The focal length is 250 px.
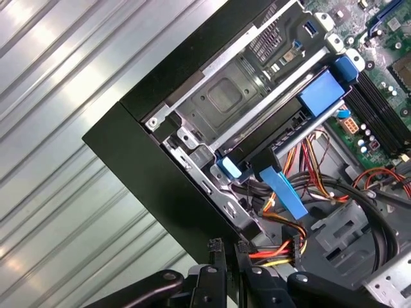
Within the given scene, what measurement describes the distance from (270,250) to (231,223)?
0.04m

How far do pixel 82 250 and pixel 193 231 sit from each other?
0.26 m

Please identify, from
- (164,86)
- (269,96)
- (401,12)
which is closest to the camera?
(164,86)

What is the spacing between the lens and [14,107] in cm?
33.6

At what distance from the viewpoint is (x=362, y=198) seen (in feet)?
0.88

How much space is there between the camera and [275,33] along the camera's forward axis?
0.746 feet

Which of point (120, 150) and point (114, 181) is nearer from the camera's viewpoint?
point (120, 150)

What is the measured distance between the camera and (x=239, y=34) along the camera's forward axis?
0.16 metres

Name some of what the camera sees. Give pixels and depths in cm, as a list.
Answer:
- case (148, 166): 16.8 cm

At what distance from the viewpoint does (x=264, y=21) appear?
6.42 inches

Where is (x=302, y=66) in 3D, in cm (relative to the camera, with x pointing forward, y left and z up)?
(17.9, -6.8, 6.4)

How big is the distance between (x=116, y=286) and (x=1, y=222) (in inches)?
7.26

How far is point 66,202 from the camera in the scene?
351 millimetres

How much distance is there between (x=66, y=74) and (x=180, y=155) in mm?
256

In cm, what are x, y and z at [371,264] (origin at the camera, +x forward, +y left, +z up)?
(23.3, -15.4, -10.0)

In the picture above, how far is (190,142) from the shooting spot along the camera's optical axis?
18.1cm

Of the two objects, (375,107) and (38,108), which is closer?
(375,107)

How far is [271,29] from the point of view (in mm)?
229
